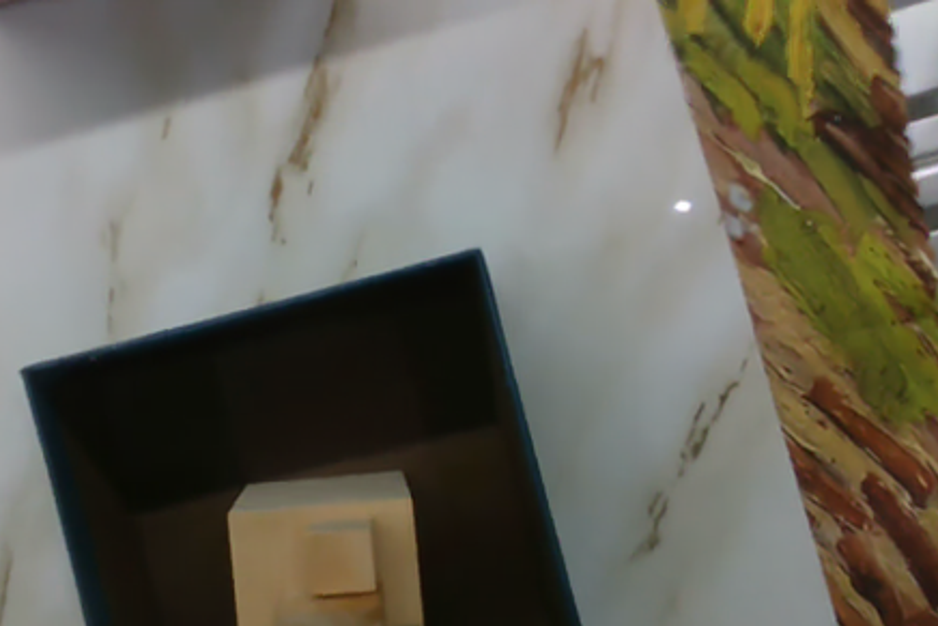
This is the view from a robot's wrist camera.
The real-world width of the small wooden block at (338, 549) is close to 2.1 cm.
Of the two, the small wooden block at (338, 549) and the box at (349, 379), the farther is the box.
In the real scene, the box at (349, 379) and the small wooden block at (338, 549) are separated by 9.0 cm, point to point.
